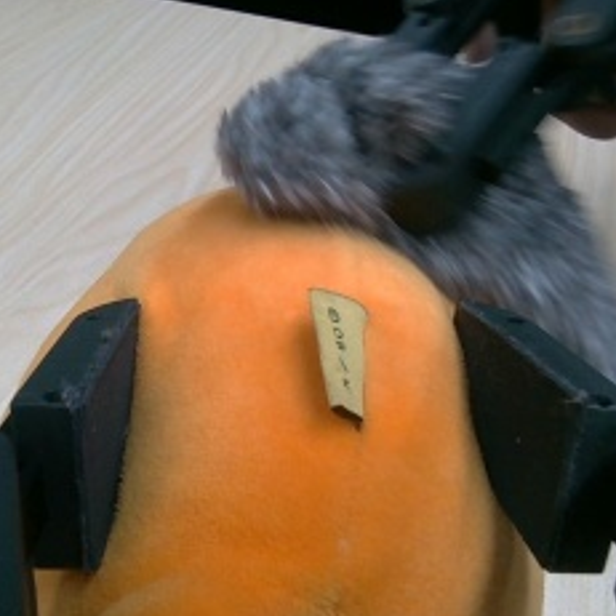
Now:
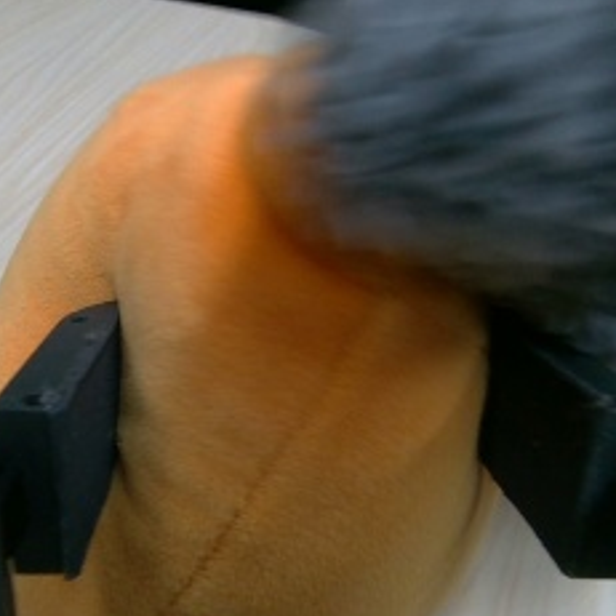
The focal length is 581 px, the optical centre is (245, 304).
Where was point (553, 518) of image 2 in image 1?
on the gripper
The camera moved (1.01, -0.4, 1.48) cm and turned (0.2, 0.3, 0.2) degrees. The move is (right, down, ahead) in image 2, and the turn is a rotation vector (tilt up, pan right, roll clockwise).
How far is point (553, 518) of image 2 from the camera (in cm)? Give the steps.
Same point in image 1: it moves with the camera, so can't triangulate
Depth: about 7.2 cm
